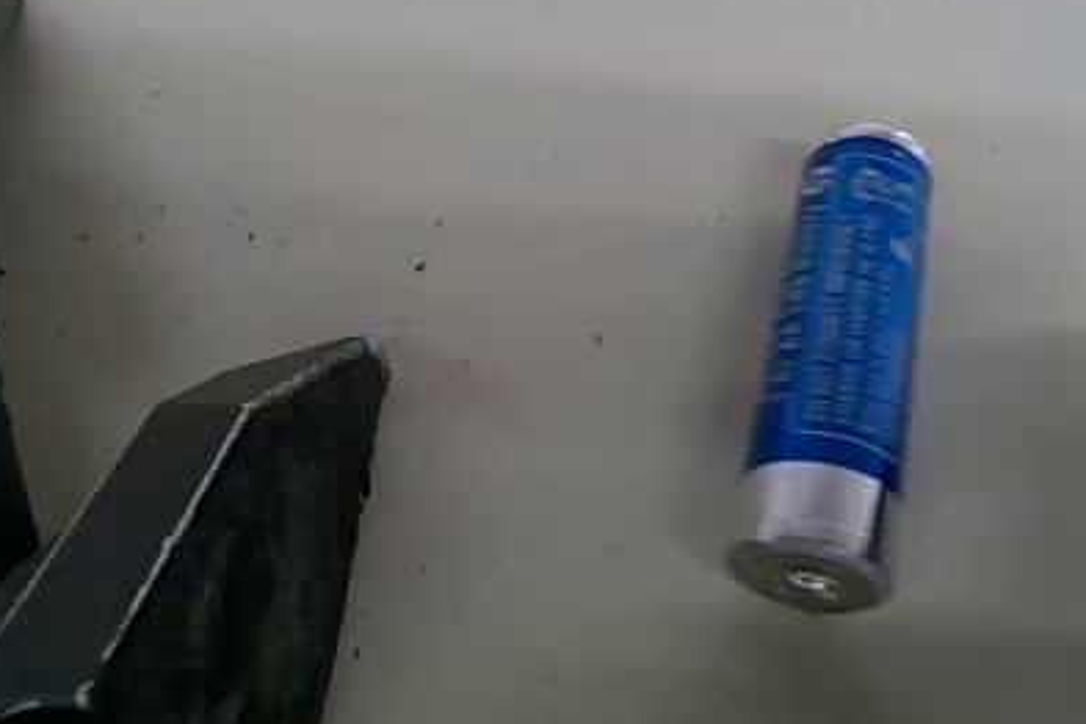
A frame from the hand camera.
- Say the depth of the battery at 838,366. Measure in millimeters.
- About 100 mm.
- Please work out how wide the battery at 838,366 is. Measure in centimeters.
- About 1.3 cm.
